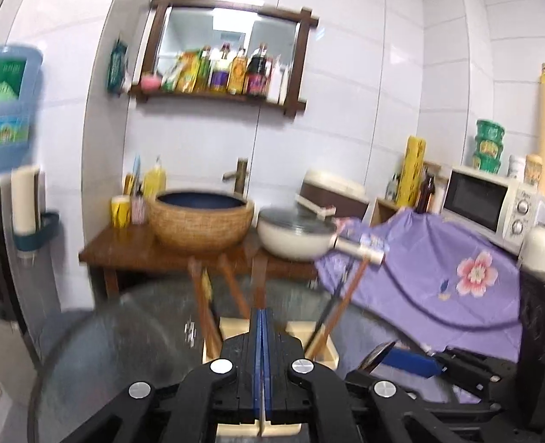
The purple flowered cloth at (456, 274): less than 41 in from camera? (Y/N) Y
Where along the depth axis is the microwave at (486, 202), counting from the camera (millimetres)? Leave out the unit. 768
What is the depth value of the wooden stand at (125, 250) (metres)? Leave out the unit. 0.759
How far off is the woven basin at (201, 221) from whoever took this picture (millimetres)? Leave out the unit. 763
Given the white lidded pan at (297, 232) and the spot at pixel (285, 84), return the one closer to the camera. white lidded pan at (297, 232)
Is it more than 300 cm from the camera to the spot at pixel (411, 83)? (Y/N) N
